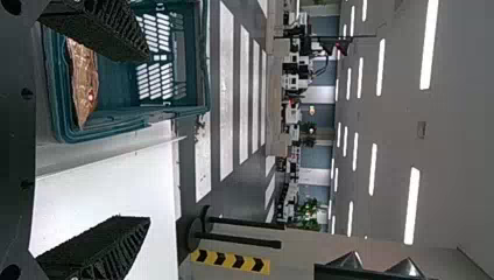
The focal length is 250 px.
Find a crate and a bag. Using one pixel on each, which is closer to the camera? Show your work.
Crate: pixel (131, 119), depth ≈ 27.2 cm
Bag: pixel (85, 82), depth ≈ 21.2 cm
Comparison: 21.2 < 27.2
Answer: bag
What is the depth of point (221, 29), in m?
3.102
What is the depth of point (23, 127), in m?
0.127
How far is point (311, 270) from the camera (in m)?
2.304
